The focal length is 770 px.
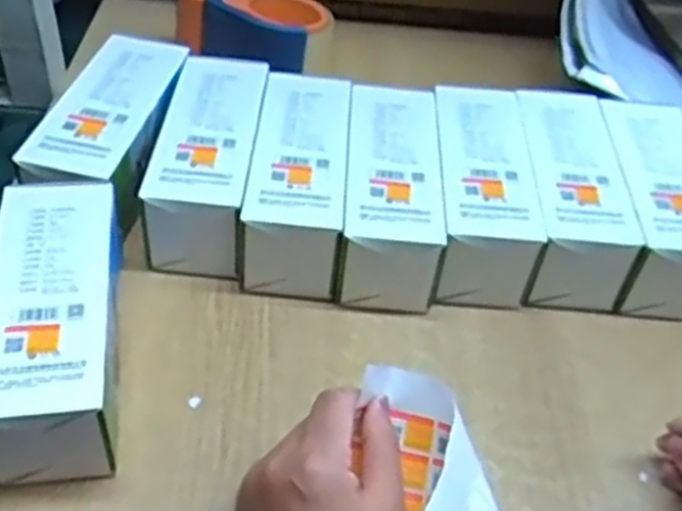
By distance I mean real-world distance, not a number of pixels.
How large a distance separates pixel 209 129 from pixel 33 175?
0.127m

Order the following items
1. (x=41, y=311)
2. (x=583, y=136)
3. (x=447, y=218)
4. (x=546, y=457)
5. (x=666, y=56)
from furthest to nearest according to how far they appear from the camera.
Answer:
(x=666, y=56), (x=583, y=136), (x=447, y=218), (x=546, y=457), (x=41, y=311)

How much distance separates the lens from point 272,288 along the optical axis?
0.557m

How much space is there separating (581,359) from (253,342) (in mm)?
233

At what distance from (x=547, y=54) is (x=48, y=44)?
51.5 cm

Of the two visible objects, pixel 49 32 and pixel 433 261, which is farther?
pixel 49 32

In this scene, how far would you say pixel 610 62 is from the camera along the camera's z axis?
721 mm

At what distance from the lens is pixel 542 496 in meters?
0.464

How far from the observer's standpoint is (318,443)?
38.5cm

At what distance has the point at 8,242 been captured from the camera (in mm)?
469

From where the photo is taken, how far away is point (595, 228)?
0.537 metres

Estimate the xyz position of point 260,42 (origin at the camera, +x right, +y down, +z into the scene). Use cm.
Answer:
(-7.5, -19.6, 70.9)

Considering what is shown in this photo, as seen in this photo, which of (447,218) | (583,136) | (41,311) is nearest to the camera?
(41,311)

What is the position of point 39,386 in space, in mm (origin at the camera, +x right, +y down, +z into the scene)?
(-158, 69, 399)

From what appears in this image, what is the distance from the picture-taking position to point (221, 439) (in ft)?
1.537

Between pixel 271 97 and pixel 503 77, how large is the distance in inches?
13.07

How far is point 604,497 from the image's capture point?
0.468 m

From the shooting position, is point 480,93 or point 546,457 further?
point 480,93

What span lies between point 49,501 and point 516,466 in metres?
0.278

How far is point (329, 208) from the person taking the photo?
1.707 ft

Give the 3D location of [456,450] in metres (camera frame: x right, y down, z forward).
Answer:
(0.059, 0.100, 0.393)

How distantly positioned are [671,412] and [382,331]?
203 millimetres

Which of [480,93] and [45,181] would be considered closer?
[45,181]
